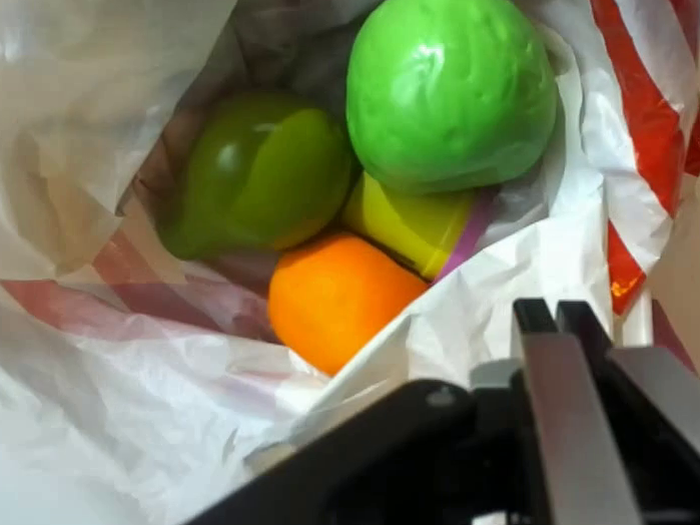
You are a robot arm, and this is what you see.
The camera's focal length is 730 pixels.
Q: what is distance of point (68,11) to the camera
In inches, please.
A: 9.2in.
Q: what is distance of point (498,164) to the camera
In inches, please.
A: 10.2in.
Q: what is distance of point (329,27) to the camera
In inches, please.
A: 11.7in.
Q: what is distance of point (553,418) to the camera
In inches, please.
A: 4.1in.
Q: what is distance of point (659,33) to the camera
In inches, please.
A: 8.7in.
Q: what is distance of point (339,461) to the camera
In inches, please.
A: 4.0in.
